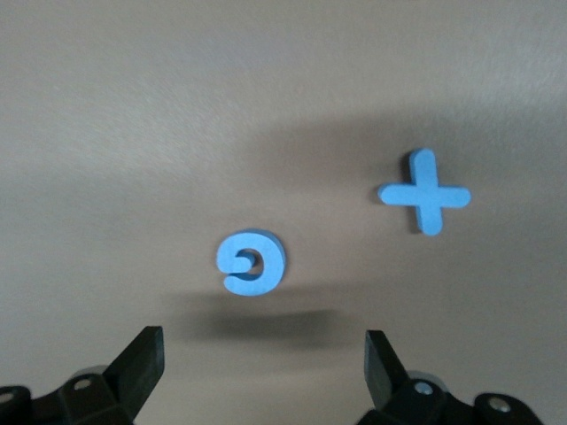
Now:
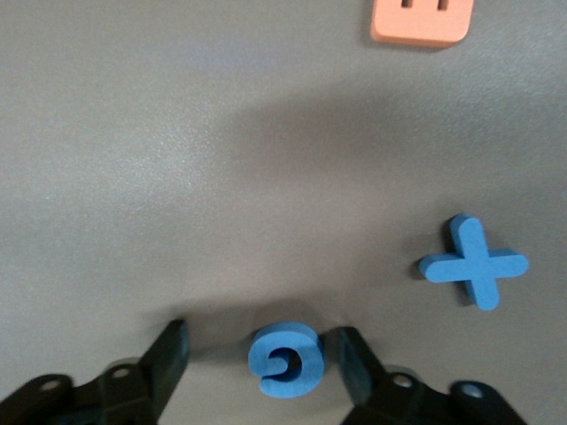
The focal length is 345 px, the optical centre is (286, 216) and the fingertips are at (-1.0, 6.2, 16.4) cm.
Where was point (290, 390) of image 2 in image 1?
[250, 289]
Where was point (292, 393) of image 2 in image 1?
[252, 291]
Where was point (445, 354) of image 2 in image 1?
[390, 274]
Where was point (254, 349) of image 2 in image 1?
[224, 247]
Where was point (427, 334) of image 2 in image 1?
[377, 254]
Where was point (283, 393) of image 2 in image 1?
[244, 290]
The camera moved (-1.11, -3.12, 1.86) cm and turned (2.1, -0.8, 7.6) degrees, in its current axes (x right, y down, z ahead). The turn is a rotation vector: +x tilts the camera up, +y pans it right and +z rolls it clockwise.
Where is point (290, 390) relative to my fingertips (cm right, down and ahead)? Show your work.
In image 1: (250, 289)
Lens distortion: small
With the camera's turn undone = (250, 289) rotated by (-2.1, 0.8, -7.6) degrees = (265, 306)
Parallax in y = 306 - 390 = -84 px
Pixels from centre = 306 - 216 = 90 px
Depth = (focal length · move down - pixels from centre · move ahead) / parallax = (345 · (-3.12) - 90 · 1.86) / (-84) = (-1076.4 - 167.4) / (-84) = -1243.8 / (-84) = 14.8 cm
Right of the camera = (x - centre x) · depth / focal length = (290 - 286) · 14.8 / 345 = 0.2 cm
Down from the camera = (y - centre y) · depth / focal length = (390 - 216) · 14.8 / 345 = 7.5 cm
Offset = (right, down, depth) - fingertips = (0.2, 7.5, 14.8) - (-1.0, 6.2, 16.4) = (1.2, 1.3, -1.6) cm
Is that point where the fingertips would close? maybe
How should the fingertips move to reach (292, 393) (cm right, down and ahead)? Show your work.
In image 1: (252, 291)
Lens distortion: small
With the camera's turn undone = (252, 291) rotated by (-2.1, 0.8, -7.6) degrees = (268, 308)
Parallax in y = 308 - 393 = -85 px
Pixels from centre = 308 - 216 = 92 px
Depth = (focal length · move down - pixels from centre · move ahead) / parallax = (345 · (-3.12) - 92 · 1.86) / (-85) = (-1076.4 - 171.12) / (-85) = -1247.52 / (-85) = 14.7 cm
Right of the camera = (x - centre x) · depth / focal length = (292 - 286) · 14.7 / 345 = 0.3 cm
Down from the camera = (y - centre y) · depth / focal length = (393 - 216) · 14.7 / 345 = 7.5 cm
Offset = (right, down, depth) - fingertips = (0.3, 7.5, 14.7) - (-1.0, 6.2, 16.4) = (1.3, 1.3, -1.7) cm
Is that point where the fingertips would close? maybe
